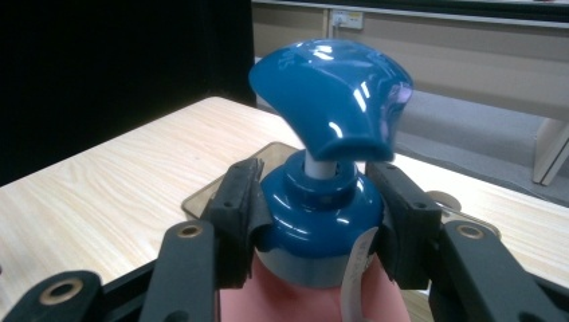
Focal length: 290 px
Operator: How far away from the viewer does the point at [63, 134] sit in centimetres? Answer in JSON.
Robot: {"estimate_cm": 96.4}
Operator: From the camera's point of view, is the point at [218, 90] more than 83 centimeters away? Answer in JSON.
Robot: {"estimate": true}
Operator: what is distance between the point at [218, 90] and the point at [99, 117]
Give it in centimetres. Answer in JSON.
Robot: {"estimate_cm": 64.4}
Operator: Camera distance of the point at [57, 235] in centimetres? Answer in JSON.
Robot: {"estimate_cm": 36.6}
